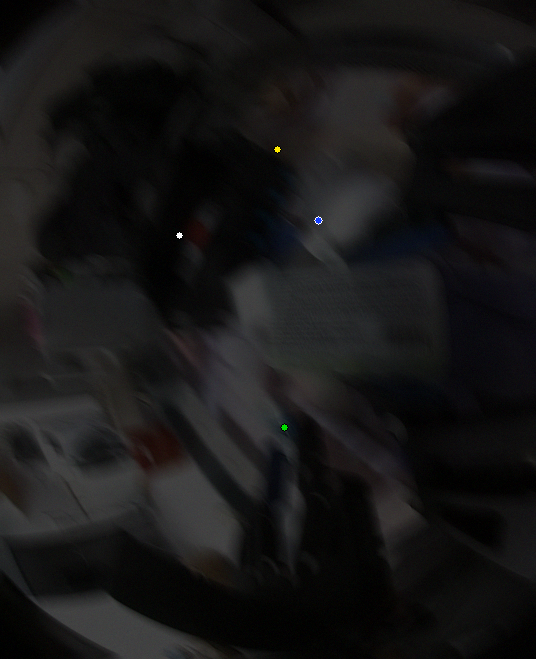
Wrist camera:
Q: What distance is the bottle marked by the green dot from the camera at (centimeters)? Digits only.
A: 15.1
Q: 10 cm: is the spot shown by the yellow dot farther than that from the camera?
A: yep
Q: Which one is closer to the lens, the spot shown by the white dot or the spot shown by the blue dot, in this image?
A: spot shown by the blue dot
